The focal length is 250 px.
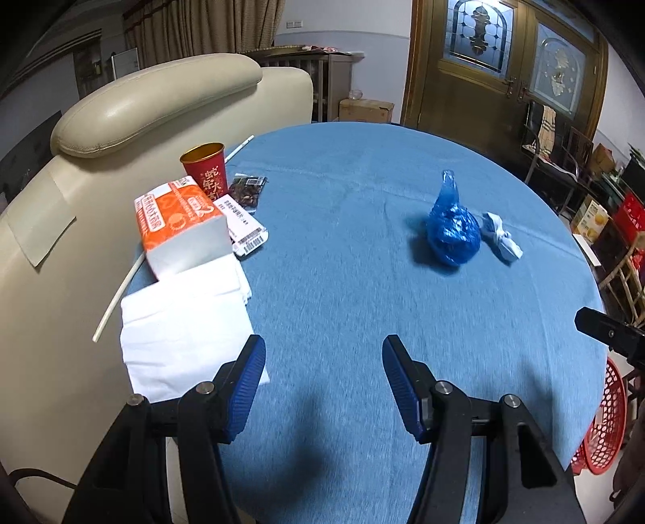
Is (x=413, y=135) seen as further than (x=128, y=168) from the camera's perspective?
Yes

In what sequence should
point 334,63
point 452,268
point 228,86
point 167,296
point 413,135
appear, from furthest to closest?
point 334,63, point 413,135, point 228,86, point 452,268, point 167,296

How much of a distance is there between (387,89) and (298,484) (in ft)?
8.821

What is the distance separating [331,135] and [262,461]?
0.618m

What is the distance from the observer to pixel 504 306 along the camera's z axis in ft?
0.752

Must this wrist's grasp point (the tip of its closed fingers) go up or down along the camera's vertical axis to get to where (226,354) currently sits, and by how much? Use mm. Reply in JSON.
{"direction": "down", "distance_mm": 26}

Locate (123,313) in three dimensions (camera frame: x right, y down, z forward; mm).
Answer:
(-188, 35, 177)

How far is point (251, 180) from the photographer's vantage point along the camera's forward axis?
1.163 ft

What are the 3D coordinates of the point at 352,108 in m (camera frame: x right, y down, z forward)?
(0.267, -1.446, 1.758)

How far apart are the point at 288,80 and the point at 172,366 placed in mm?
819

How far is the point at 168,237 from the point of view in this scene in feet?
0.621

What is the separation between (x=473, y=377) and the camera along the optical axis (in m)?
0.182

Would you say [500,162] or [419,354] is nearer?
[419,354]

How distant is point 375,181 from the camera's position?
0.382 m

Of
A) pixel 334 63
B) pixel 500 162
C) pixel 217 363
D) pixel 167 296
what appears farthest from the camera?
pixel 500 162

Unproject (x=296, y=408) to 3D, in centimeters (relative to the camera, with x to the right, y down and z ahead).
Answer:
(-2.0, 10.2, 17.2)

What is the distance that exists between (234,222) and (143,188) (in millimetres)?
227

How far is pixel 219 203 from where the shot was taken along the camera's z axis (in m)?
0.308

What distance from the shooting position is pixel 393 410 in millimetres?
170

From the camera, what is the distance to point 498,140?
176.9cm

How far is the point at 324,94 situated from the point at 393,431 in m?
2.110

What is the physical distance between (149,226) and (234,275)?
0.104 m

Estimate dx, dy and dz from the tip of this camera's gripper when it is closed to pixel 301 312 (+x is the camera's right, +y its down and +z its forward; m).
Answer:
(-0.018, -0.002, 0.098)

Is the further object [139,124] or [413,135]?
[413,135]

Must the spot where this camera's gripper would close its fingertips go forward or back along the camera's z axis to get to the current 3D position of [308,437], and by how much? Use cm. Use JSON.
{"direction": "forward", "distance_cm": 2.7}

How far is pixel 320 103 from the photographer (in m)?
1.643

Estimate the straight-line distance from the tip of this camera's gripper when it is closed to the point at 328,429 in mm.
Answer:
87
